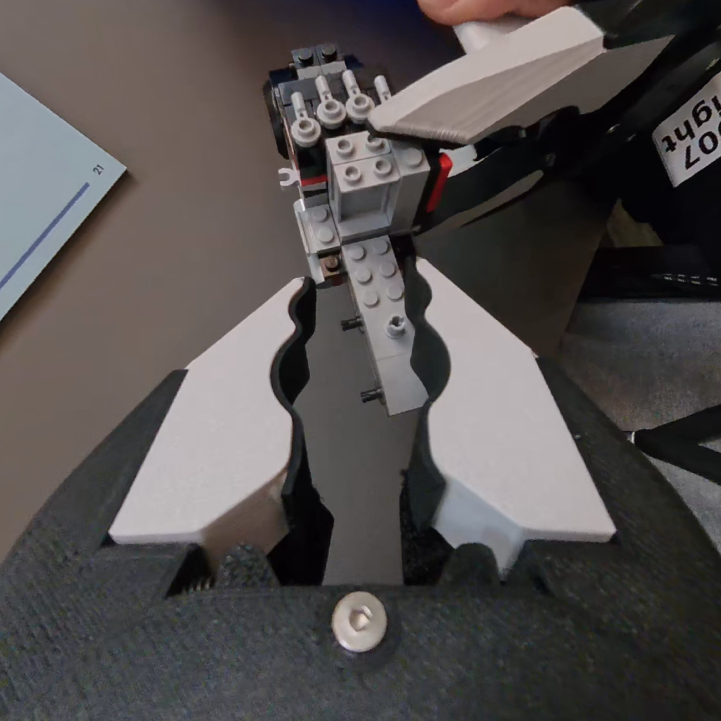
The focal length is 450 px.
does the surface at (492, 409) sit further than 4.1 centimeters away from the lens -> yes
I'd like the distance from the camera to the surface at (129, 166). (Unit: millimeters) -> 154 millimeters
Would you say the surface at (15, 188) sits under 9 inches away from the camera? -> yes
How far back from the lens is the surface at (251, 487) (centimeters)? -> 7.1 centimeters
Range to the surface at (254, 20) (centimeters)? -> 18.5 centimeters
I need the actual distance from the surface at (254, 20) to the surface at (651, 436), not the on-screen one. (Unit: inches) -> 11.6 inches
